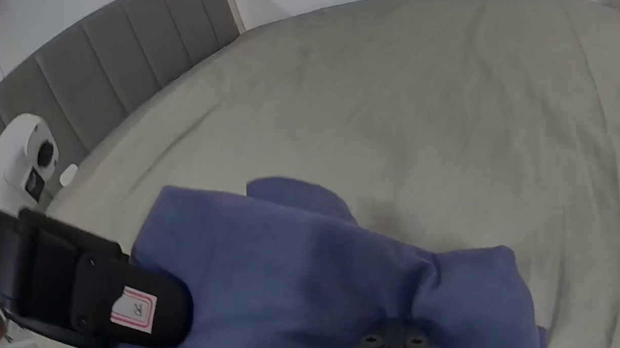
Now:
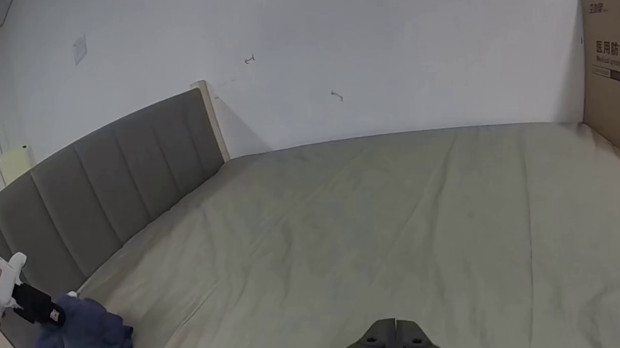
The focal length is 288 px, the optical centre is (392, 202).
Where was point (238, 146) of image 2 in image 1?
[255, 16]
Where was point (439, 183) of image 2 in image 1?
[476, 15]
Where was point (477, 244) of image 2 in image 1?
[522, 48]
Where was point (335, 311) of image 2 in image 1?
[353, 91]
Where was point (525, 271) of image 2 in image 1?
[581, 72]
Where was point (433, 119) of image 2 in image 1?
out of view
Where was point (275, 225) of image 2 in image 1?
[291, 51]
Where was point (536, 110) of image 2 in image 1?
out of view
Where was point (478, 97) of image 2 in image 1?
out of view
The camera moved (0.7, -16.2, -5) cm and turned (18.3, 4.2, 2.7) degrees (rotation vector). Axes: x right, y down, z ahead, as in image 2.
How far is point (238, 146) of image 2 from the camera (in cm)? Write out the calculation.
In image 1: (255, 16)
Lens distortion: too large to triangulate
Depth ~ 116.8 cm
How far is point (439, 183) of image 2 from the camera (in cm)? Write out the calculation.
In image 1: (476, 15)
Lens distortion: too large to triangulate
Depth ~ 62.5 cm
